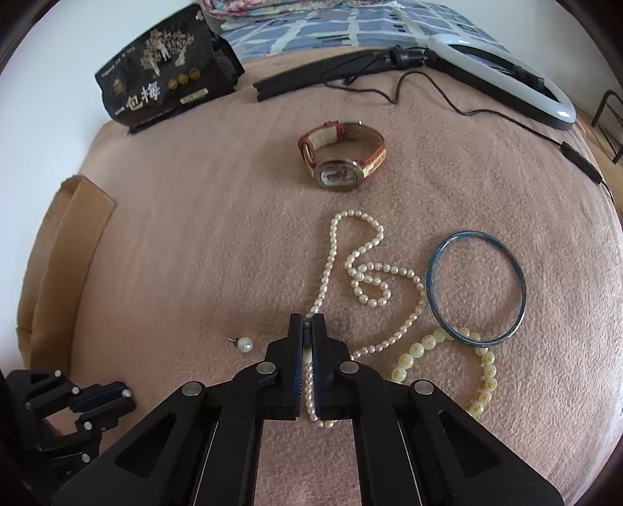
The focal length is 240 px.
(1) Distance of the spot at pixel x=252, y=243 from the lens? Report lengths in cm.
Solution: Approximately 15.4 centimeters.
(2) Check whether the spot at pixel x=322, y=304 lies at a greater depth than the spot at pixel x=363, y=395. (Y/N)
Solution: Y.
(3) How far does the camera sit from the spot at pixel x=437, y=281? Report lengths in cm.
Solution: Approximately 11.7 centimeters.
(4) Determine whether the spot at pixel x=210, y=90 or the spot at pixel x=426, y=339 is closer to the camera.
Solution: The spot at pixel x=426, y=339.
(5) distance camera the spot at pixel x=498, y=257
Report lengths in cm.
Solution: Approximately 11.2 centimeters.
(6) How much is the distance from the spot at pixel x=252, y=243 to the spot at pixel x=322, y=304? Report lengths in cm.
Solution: Approximately 6.2 centimeters.
